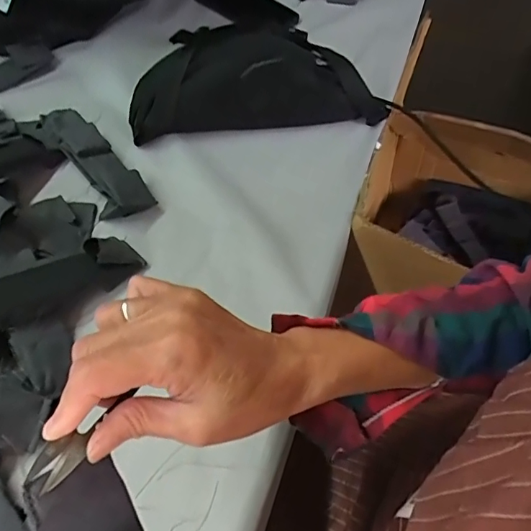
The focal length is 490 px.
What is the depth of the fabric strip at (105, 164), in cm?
56.0
